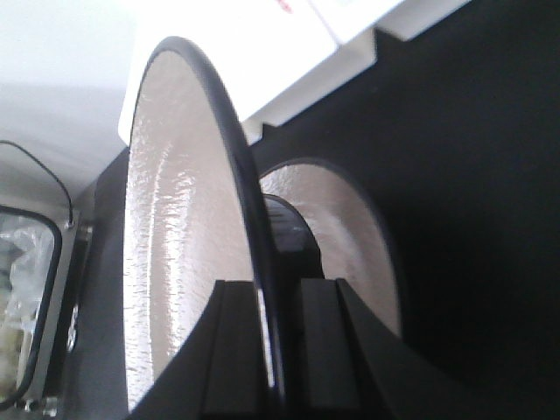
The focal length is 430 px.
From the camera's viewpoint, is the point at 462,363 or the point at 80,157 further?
the point at 80,157

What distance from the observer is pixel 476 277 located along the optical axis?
0.770ft

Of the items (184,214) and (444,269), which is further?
(444,269)

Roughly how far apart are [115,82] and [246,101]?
49.1 cm

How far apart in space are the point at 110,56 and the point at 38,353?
591mm

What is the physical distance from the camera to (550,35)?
23.7cm

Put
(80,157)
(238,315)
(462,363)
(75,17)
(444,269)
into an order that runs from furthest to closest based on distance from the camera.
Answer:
(80,157)
(75,17)
(444,269)
(462,363)
(238,315)

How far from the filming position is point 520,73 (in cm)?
24.5

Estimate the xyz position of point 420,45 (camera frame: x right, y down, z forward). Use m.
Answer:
(0.101, -0.109, 0.314)

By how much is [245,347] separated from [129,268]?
198 mm

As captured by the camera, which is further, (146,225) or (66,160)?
(66,160)

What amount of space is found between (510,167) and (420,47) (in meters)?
0.122

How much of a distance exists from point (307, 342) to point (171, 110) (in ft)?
0.437

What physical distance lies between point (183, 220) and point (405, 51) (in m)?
0.213

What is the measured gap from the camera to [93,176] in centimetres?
118.2

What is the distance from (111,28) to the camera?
0.647 meters

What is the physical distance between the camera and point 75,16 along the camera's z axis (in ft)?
2.062

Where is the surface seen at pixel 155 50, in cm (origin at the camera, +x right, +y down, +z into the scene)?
(-4.9, -5.8, 17.2)

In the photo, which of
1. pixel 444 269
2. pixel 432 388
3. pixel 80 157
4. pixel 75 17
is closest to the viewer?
pixel 432 388

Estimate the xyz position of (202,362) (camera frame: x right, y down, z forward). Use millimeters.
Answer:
(-14, 31, 81)

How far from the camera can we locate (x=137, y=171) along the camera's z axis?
0.241 m

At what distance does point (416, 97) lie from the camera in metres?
0.303

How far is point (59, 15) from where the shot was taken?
24.77 inches
